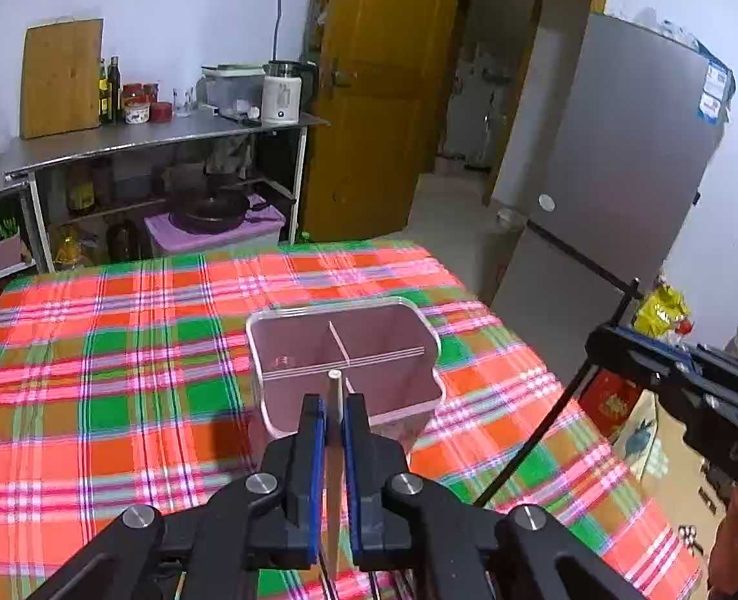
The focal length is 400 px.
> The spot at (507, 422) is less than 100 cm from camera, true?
Yes
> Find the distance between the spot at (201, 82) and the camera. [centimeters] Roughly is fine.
138 cm
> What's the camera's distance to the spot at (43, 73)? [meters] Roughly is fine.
0.88 m
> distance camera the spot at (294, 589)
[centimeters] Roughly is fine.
25 cm
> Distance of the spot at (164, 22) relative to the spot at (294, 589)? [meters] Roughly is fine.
1.75 m
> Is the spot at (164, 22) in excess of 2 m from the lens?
No
